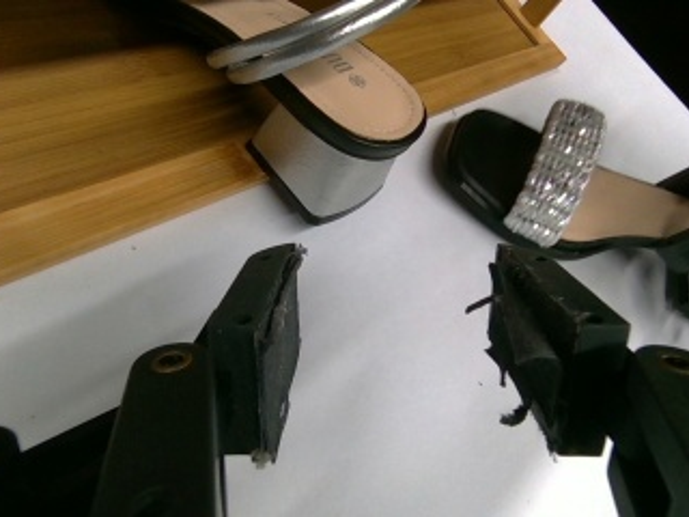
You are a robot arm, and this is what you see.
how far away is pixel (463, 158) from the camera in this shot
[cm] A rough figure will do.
25 cm
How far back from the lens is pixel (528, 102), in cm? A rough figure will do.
34 cm
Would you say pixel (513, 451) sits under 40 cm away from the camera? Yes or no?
yes
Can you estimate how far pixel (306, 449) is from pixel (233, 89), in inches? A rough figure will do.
7 in
